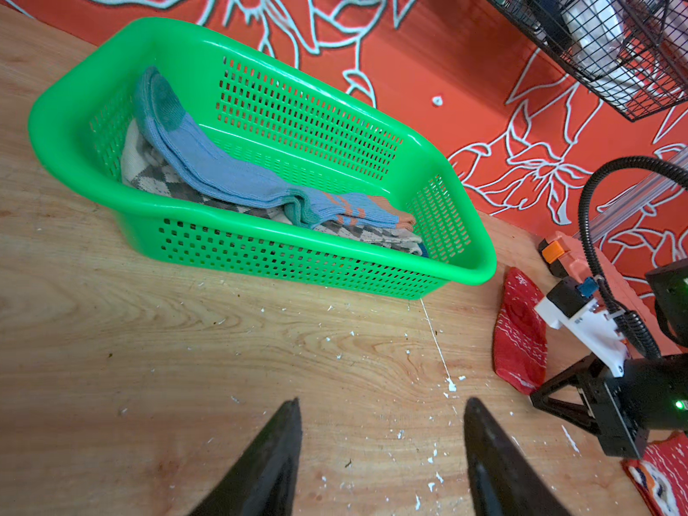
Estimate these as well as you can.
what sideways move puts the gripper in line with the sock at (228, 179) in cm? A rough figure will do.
It comes to 13 cm to the left.

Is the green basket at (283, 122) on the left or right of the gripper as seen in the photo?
Pretty sure it's left.

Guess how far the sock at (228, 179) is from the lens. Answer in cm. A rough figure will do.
Around 25 cm.

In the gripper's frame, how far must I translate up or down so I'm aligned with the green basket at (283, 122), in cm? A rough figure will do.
It's 6 cm up.

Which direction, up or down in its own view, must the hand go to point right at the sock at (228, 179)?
Up, as the camera sees it.

